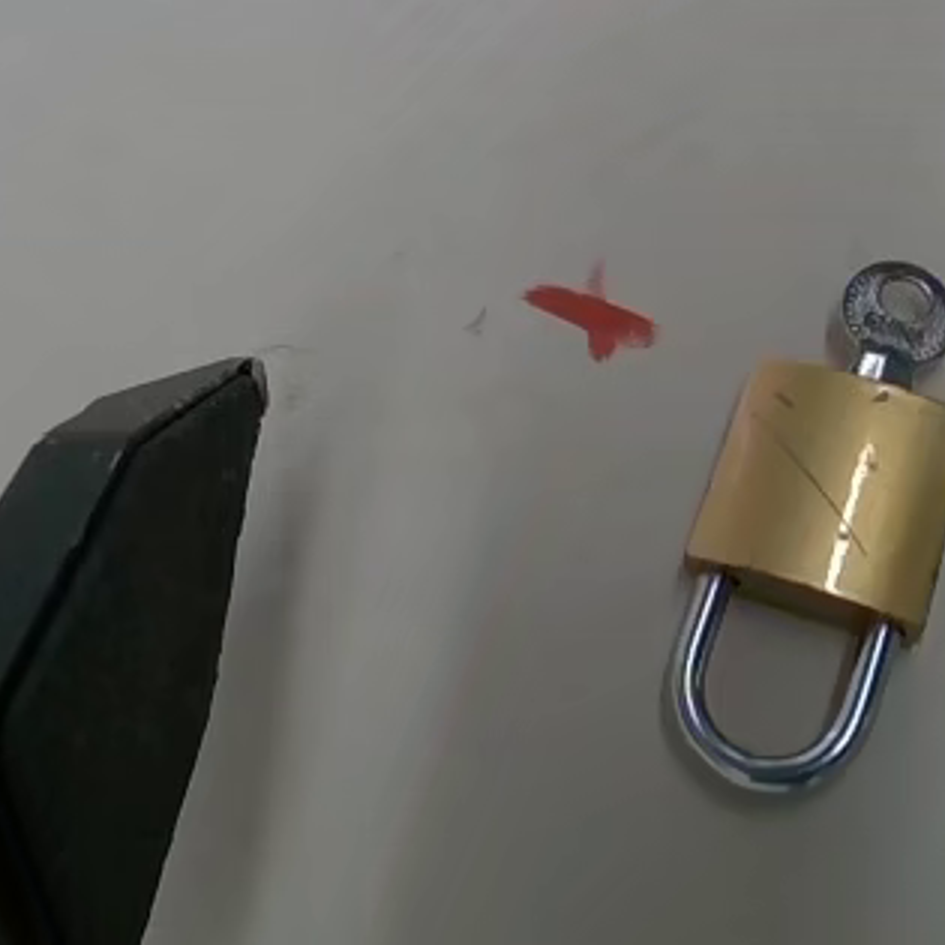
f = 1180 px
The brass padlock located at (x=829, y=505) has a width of 2 centimetres.
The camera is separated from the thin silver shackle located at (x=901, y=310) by 12 centimetres.
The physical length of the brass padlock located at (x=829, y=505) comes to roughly 5 centimetres.
